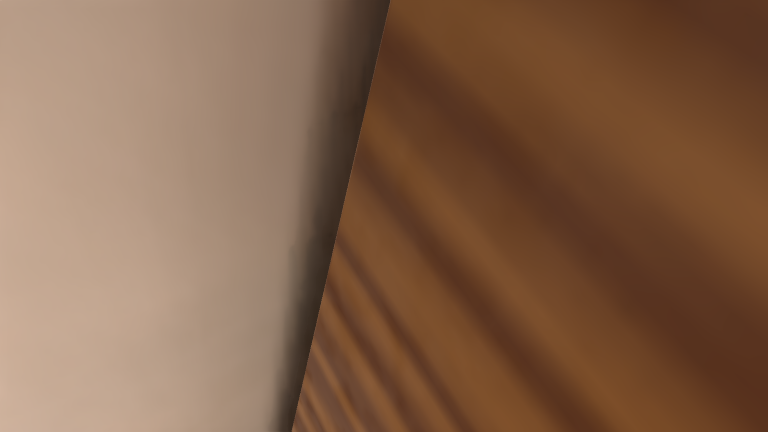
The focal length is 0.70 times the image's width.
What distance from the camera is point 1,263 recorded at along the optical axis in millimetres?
237

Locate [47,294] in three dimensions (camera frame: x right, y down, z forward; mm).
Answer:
(-165, 39, 265)

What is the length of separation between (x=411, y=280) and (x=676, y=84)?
0.128m

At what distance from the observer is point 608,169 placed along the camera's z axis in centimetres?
12.2

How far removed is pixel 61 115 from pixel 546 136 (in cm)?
17.5

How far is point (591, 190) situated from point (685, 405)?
2.08 inches

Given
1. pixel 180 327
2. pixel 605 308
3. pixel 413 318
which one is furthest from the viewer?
pixel 180 327

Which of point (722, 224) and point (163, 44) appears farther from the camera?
point (163, 44)

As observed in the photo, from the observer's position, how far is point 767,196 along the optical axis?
96 millimetres

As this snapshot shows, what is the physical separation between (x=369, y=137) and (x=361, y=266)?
0.218 feet

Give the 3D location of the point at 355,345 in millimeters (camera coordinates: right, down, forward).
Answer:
(-15, 68, 282)

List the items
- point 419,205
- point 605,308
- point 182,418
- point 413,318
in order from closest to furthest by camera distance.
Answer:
point 605,308 < point 419,205 < point 413,318 < point 182,418

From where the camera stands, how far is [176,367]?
38.3 cm

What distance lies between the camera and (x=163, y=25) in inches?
7.73

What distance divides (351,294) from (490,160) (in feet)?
0.440

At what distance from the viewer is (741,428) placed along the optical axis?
0.368 feet

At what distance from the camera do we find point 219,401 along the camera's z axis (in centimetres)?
46.4

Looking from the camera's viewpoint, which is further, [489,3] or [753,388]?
[489,3]

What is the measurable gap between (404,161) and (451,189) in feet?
0.087

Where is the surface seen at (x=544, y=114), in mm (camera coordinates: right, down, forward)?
(40, -25, 134)

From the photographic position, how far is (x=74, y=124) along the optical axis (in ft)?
0.678

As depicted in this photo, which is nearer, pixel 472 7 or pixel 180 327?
pixel 472 7

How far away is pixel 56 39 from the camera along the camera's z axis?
18.1 centimetres
